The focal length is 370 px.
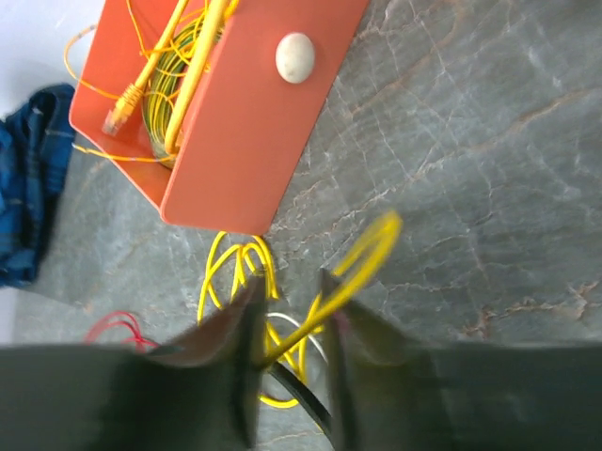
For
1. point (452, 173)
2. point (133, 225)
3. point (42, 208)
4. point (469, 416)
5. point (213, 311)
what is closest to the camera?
point (469, 416)

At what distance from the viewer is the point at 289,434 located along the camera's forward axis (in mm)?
184

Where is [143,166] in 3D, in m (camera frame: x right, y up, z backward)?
(-0.102, 0.039, -0.240)

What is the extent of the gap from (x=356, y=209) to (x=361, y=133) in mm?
38

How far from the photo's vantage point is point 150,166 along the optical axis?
0.247 metres

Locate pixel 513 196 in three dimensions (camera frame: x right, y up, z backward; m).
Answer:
(0.080, 0.011, -0.136)

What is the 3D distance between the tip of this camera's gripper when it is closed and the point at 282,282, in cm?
5.5

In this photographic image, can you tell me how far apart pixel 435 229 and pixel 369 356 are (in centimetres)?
9.9

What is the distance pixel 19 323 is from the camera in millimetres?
498

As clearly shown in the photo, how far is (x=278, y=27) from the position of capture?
162 millimetres

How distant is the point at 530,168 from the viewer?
0.134 meters

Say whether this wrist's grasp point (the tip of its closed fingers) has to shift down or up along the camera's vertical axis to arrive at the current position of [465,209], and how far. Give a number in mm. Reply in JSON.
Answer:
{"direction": "up", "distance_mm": 27}

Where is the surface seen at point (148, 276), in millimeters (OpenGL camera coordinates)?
(-121, -40, -294)

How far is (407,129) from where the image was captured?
0.550 feet

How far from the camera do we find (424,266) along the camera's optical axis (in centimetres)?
15.4

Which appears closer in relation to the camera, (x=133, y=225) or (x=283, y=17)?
(x=283, y=17)

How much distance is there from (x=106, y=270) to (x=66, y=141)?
207 millimetres

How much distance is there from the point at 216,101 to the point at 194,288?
14.0cm

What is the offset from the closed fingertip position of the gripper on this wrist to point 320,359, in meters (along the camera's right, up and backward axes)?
(0.012, -0.044, -0.030)

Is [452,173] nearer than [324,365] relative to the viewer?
Yes

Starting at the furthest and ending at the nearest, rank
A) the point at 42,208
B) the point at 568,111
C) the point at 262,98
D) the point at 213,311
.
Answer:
1. the point at 42,208
2. the point at 213,311
3. the point at 262,98
4. the point at 568,111

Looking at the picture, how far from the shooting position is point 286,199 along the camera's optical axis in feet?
0.686

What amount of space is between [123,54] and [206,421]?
1.031ft

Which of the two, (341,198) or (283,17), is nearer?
(283,17)

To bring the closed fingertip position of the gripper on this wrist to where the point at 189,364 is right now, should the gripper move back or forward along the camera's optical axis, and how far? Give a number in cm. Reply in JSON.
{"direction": "back", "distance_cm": 9.0}

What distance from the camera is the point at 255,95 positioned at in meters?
0.170

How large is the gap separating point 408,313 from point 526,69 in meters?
0.106
